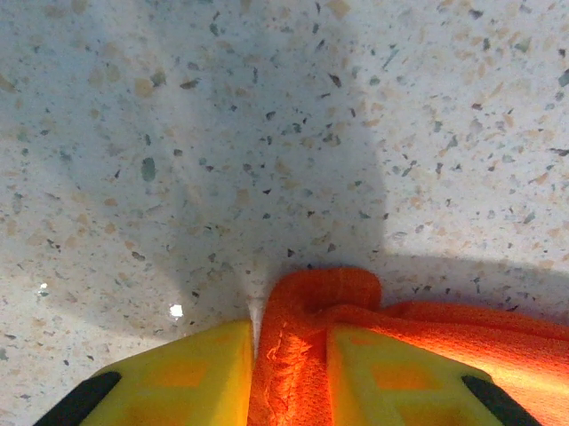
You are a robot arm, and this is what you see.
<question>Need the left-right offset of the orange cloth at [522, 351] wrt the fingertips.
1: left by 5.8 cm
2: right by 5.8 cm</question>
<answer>2: right by 5.8 cm</answer>
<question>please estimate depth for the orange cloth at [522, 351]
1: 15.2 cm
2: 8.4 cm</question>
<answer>2: 8.4 cm</answer>
